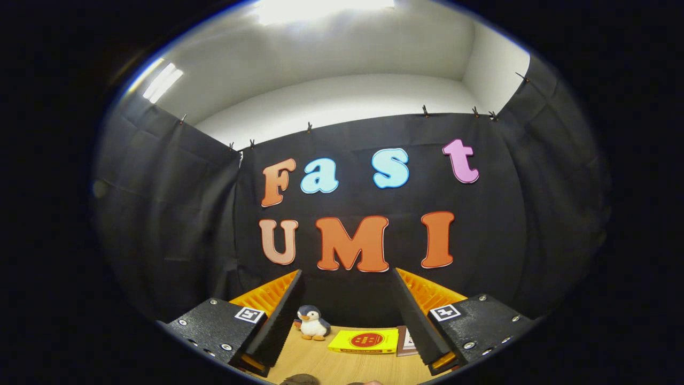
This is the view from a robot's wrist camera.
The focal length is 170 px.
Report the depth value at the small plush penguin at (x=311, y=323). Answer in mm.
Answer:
About 553 mm.
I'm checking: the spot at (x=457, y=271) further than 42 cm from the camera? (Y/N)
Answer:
Y
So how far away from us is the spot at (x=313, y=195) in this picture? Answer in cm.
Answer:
Roughly 98 cm.
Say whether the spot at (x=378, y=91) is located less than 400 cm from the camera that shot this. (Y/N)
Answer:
Y
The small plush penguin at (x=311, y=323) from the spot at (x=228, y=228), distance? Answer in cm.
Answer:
Around 92 cm, point to point.
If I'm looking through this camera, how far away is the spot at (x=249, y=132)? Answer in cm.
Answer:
174 cm.
